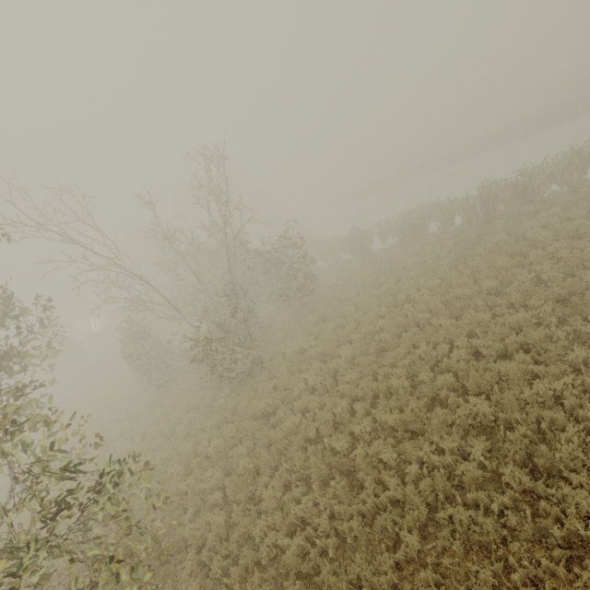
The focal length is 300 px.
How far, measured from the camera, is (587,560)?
4.22 meters

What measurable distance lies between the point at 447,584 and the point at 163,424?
12.4m

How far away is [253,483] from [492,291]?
1045 centimetres

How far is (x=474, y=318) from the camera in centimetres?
964

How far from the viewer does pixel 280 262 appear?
54.2 feet

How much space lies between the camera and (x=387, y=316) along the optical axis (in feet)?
40.4

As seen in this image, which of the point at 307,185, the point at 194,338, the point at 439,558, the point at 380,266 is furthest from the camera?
the point at 307,185

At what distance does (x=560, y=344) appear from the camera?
24.1 feet

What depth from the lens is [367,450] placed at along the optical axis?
294 inches

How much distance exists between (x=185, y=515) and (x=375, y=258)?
54.9 feet

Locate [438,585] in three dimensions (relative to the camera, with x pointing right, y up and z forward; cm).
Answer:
(239, -484, 491)

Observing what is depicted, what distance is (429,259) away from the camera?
15.7m

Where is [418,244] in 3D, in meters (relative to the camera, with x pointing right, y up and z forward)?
(7.30, 2.96, 17.36)

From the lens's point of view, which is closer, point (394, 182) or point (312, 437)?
point (312, 437)

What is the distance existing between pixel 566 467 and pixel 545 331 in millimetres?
3605

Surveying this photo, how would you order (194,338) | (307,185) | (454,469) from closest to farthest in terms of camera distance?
1. (454,469)
2. (194,338)
3. (307,185)

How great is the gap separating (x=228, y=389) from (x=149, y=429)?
4.21 metres

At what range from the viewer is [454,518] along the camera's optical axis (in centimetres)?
524

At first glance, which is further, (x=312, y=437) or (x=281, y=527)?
(x=312, y=437)

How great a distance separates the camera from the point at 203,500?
8961mm

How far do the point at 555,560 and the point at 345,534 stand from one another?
351 centimetres

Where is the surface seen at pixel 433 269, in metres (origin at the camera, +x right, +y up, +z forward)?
(6.54, 1.20, 13.91)

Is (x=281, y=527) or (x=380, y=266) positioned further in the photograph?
(x=380, y=266)
